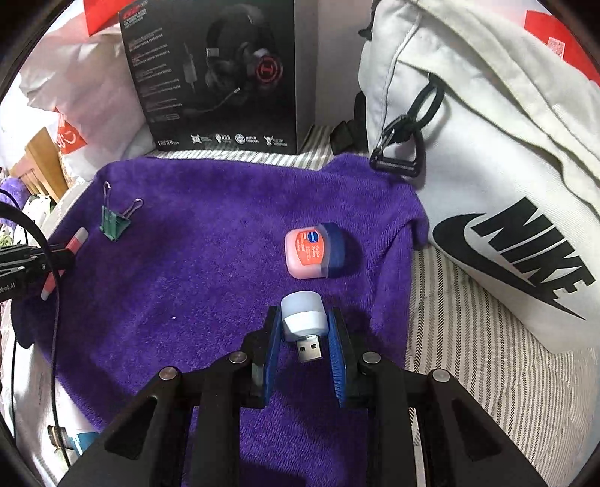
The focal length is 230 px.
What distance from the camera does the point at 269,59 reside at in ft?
0.477

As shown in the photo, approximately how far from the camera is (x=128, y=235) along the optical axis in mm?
169

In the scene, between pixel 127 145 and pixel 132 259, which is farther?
pixel 127 145

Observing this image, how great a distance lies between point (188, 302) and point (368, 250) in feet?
0.408

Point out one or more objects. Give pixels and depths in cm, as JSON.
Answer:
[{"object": "USB light", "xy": [303, 317], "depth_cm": 10.7}]

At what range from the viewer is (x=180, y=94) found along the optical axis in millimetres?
181

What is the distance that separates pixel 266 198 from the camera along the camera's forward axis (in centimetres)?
17.0

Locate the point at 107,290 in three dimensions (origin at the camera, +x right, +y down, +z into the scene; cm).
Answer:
(-16.4, 2.9, 13.8)

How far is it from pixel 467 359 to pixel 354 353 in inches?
4.12

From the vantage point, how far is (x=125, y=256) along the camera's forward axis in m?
0.156

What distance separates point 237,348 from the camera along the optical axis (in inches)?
4.80

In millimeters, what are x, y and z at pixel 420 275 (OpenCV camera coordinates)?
(85, 14, 154)

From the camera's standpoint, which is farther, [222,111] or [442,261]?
[222,111]

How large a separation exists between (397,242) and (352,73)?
22.7cm

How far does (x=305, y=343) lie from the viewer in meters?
0.107

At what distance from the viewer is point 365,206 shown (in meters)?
0.150

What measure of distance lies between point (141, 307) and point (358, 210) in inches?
6.66

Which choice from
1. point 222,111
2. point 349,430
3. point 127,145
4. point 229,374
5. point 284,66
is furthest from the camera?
point 127,145
